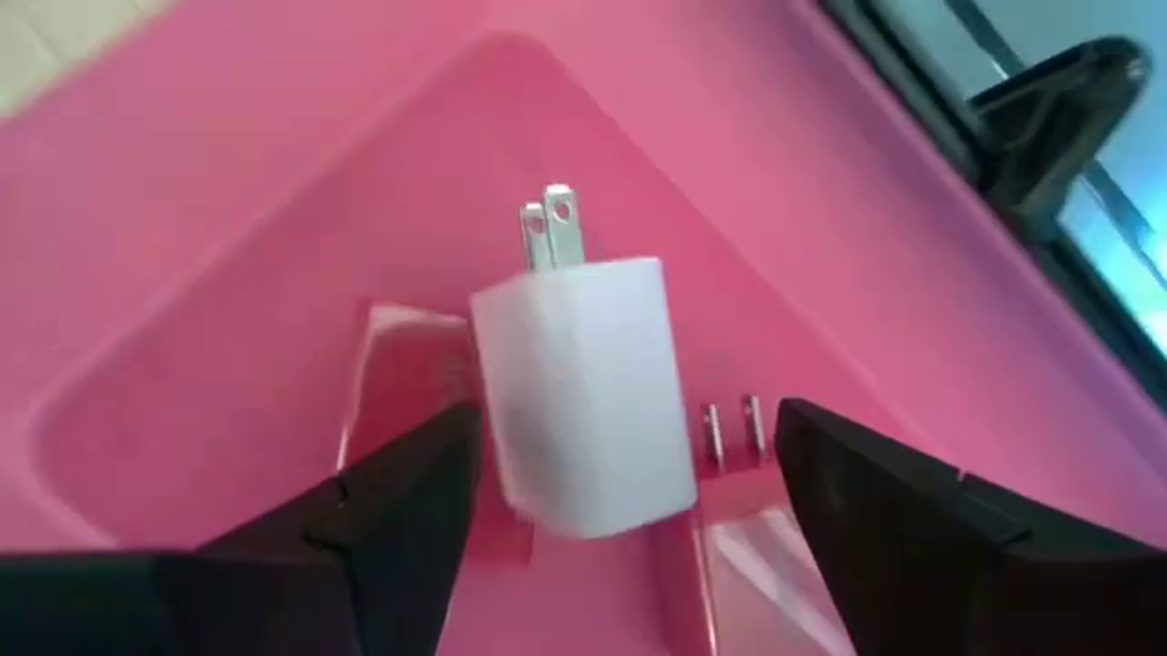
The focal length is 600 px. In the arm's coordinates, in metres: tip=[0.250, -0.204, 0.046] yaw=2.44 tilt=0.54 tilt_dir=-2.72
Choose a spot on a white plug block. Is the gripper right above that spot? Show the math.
White plug block: pixel (573, 330)
Where the gripper would land: (638, 428)
Offset right in the picture ≈ -0.015 m
Offset up in the picture ≈ 0.016 m
Picture right, in the arm's axes = (cos(yaw), sin(yaw)) = (cos(2.44), sin(2.44)) = (-0.764, 0.645)
Picture up, in the arm's axes = (-sin(yaw), cos(yaw)) = (-0.645, -0.764)
Move = offset right · picture right + offset up · picture up = -0.015 · (-0.764, 0.645) + 0.016 · (-0.645, -0.764) = (0.001, -0.022) m
Target = tip + move = (0.250, -0.204) + (0.001, -0.022) = (0.251, -0.226) m
Distance to move = √(0.001² + (-0.022)²) = 0.022 m
Lined up (within 0.02 m)? 0.022 ≥ 0.02, so no
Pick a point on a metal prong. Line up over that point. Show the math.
Metal prong: pixel (712, 416)
Where the gripper would land: (638, 428)
Offset right in the picture ≈ 0.043 m
Offset up in the picture ≈ 0.000 m
Picture right, in the arm's axes = (cos(yaw), sin(yaw)) = (cos(2.44), sin(2.44)) = (-0.764, 0.645)
Picture up, in the arm's axes = (-sin(yaw), cos(yaw)) = (-0.645, -0.764)
Move = offset right · picture right + offset up · picture up = 0.043 · (-0.764, 0.645) + 0.000 · (-0.645, -0.764) = (-0.033, 0.028) m
Target = tip + move = (0.250, -0.204) + (-0.033, 0.028) = (0.217, -0.176) m
Distance to move = √((-0.033)² + 0.028²) = 0.043 m
Lined up already (within 0.02 m)? 0.043 ≥ 0.02, so no
